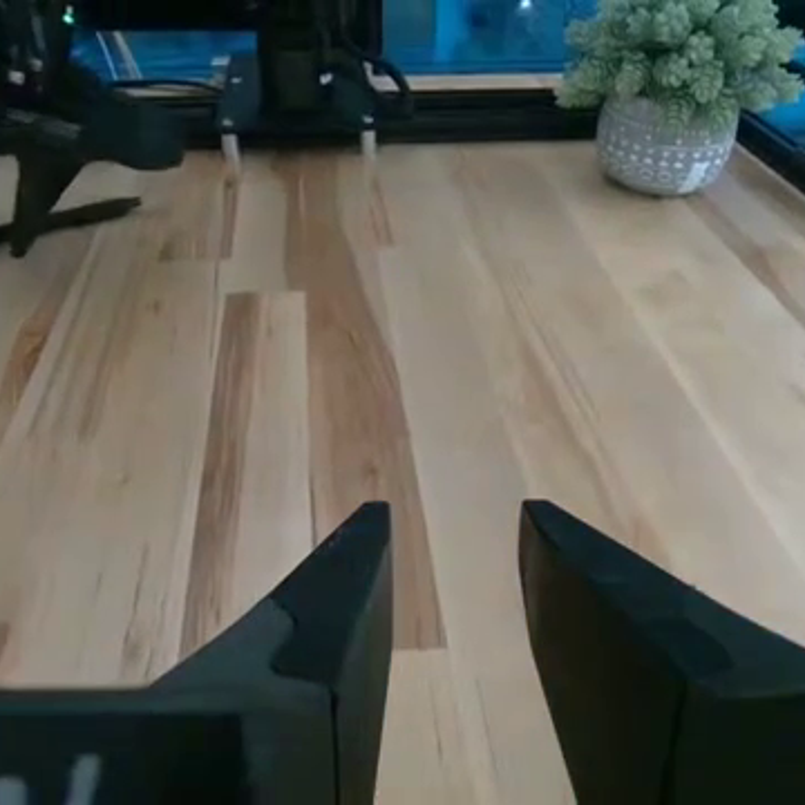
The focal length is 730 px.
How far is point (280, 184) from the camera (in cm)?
51.4
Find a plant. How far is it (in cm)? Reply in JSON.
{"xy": [692, 54], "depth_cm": 42.8}
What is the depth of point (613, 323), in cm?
38.3
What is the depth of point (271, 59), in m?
0.54
